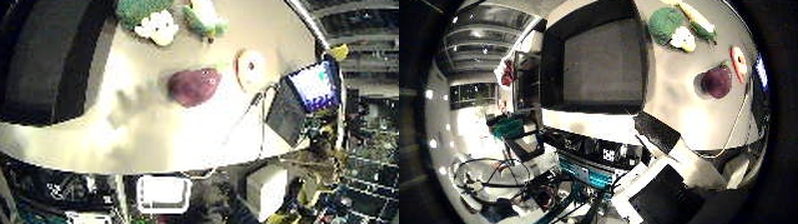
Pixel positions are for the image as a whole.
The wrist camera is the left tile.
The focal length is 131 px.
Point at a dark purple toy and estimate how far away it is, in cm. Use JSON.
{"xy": [193, 86], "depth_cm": 28.3}
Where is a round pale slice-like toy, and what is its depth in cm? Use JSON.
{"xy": [249, 69], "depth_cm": 44.5}
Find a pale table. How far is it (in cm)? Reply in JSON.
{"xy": [141, 133], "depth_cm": 30.4}
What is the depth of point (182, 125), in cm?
36.3
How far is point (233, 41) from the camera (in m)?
0.42
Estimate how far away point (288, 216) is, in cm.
191.7
